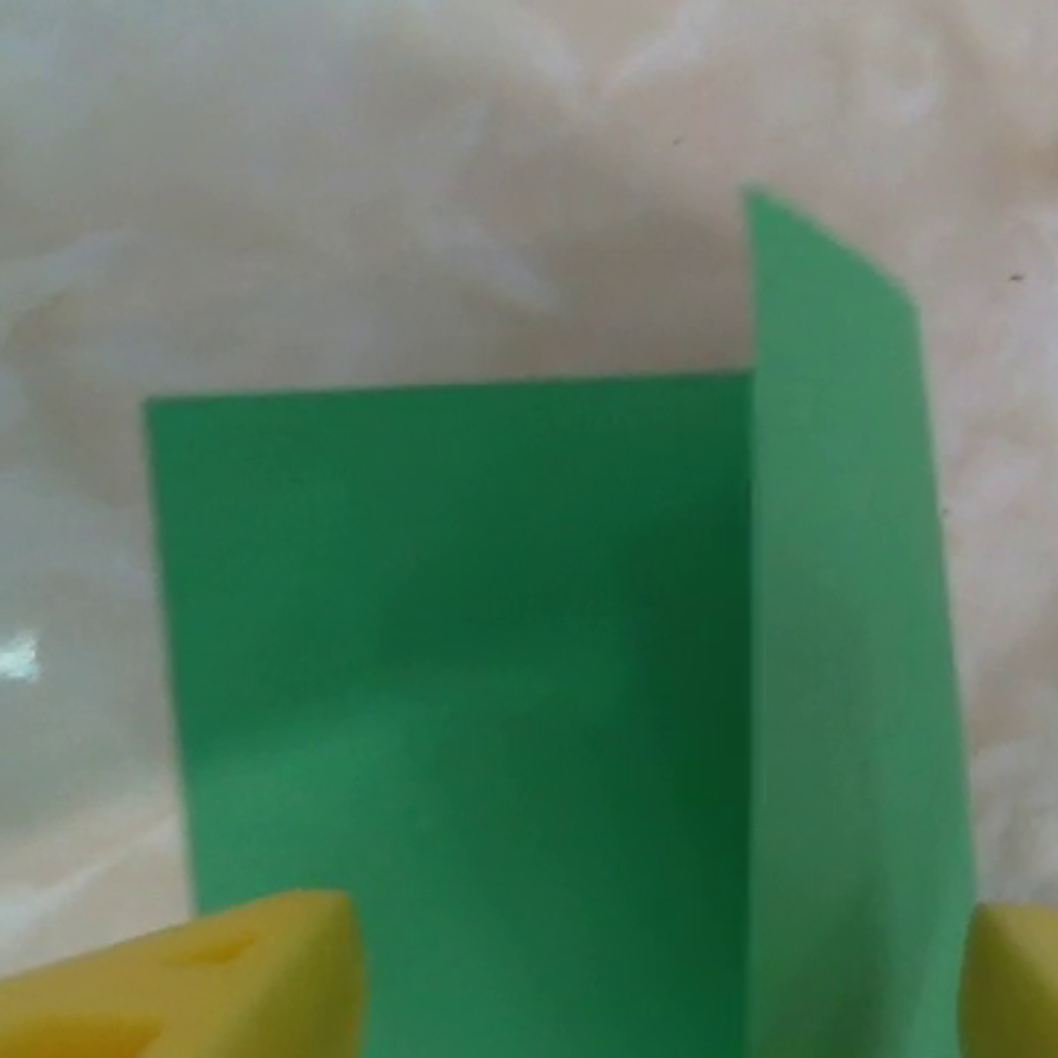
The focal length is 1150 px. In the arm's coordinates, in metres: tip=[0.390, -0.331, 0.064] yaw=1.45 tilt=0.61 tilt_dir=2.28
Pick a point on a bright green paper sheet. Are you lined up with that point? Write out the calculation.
Bright green paper sheet: at (566, 671)
Where the gripper would land if lowered straight down: (493, 816)
Error right in the image ≈ 0.009 m
Error up in the image ≈ 0.016 m
Image right, in the arm's axes = (cos(yaw), sin(yaw)) = (cos(1.45), sin(1.45)) = (0.121, 0.993)
Image up, in the arm's axes = (-sin(yaw), cos(yaw)) = (-0.993, 0.121)
Move = error right · image right + error up · image up = 0.009 · (0.121, 0.993) + 0.016 · (-0.993, 0.121) = (-0.015, 0.011) m
Target = tip + move = (0.390, -0.331) + (-0.015, 0.011) = (0.375, -0.320) m
Distance to move = √((-0.015)² + 0.011²) = 0.019 m
Lined up (within 0.02 m)? 0.019 < 0.02, so yes
